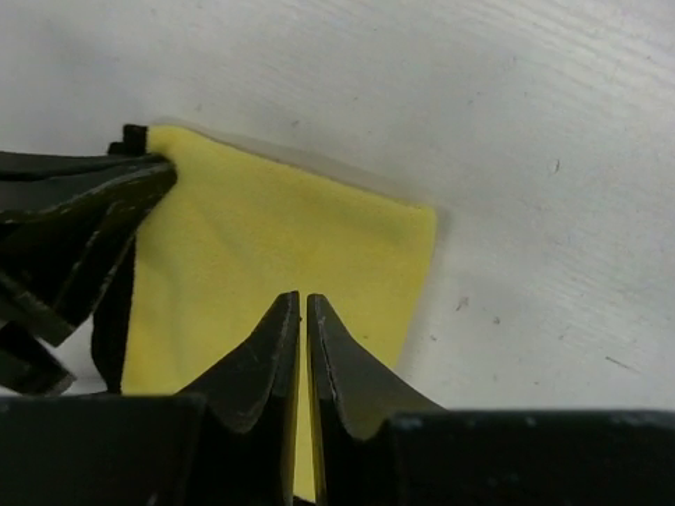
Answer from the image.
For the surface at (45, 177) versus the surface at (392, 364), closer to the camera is the surface at (45, 177).
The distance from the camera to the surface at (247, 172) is 23.3 cm.
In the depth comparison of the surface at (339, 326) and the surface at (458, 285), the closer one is the surface at (339, 326).
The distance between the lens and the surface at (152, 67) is 23.3 cm.
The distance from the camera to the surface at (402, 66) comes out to 20.8 cm.
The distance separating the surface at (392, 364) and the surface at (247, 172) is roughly 10.6 cm.
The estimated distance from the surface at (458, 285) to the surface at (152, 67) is 16.1 cm.
